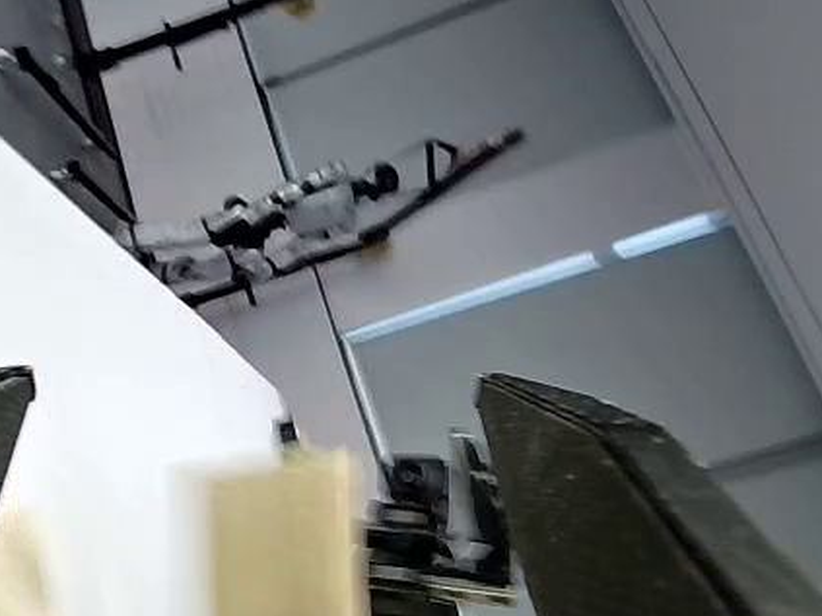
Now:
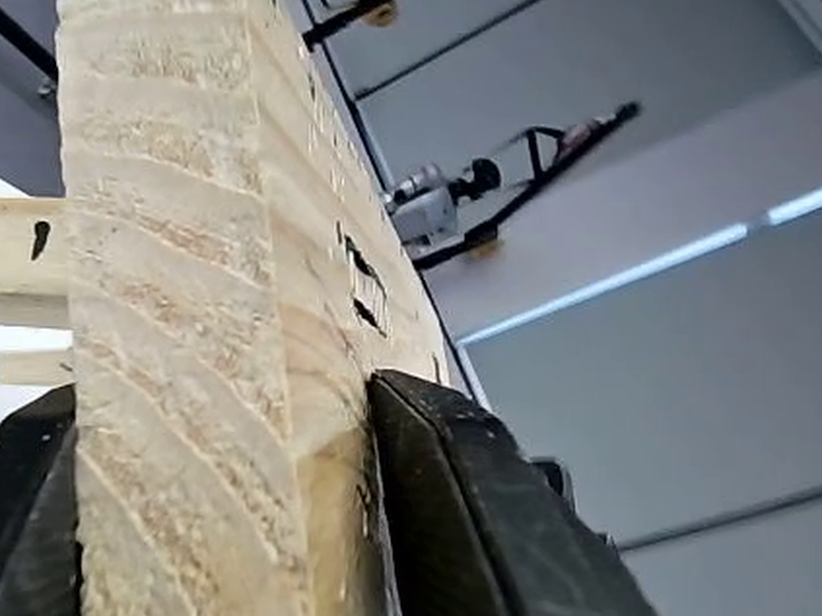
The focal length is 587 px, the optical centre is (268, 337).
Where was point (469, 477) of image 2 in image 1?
on the gripper
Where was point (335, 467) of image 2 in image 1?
moved
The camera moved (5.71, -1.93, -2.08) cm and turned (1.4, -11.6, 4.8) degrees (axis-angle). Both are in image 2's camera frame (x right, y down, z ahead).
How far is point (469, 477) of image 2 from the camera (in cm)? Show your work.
Match in image 1: it moves with the camera, so can't triangulate
Depth ~ 6.3 cm
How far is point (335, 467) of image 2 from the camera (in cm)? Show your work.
Match in image 1: it moved, so can't triangulate
Depth ~ 7.4 cm
